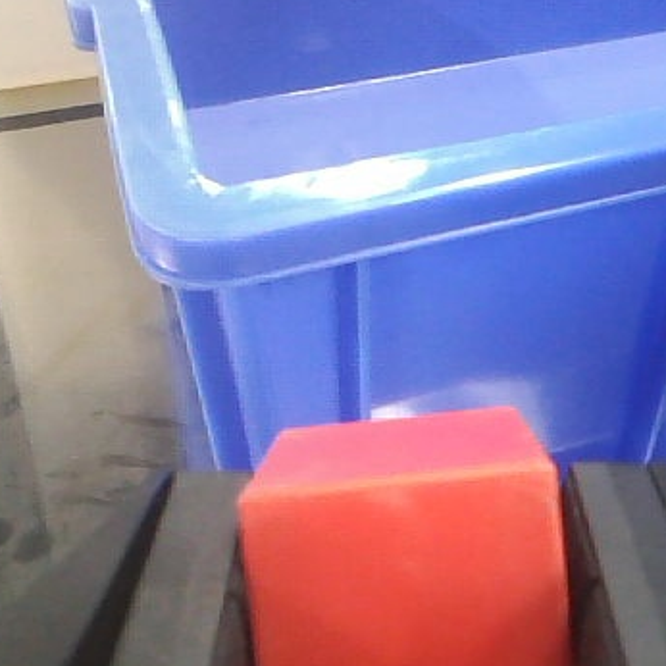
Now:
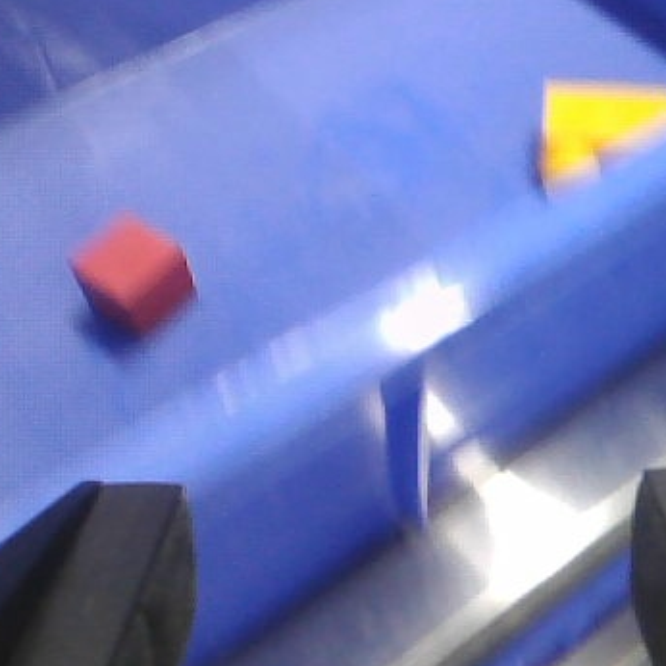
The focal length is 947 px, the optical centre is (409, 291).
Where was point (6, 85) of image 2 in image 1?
[325, 55]
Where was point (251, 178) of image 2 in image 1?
hidden
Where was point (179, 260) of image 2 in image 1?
hidden
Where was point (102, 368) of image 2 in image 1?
hidden
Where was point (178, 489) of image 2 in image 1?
on the gripper
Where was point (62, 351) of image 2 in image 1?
hidden
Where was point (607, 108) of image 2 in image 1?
out of view
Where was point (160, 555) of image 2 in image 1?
on the gripper
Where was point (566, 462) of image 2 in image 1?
out of view
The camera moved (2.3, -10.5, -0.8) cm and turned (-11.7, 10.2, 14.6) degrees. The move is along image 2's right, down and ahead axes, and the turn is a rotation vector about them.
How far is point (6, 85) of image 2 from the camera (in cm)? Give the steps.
Match in image 1: (325, 55)
Lens distortion: small
Corrected for the turn = (325, 55) rotated by (11.7, -10.2, -14.6) degrees = (48, -121)
Shift in y = -121 − 85 = -206 px
Pixels from centre = -121 − 291 = -412 px
Depth = (focal length × move down − pixels from centre × move ahead) ÷ shift = (947 × (-10.5) − (-412) × (-0.8)) ÷ (-206) = (-9943.5 − 329.6) ÷ (-206) = -10273.1 ÷ (-206) = 49.9 cm
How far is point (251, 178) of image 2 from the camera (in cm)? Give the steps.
Match in image 1: hidden, so can't triangulate
Depth by eye ≈ 48.7 cm
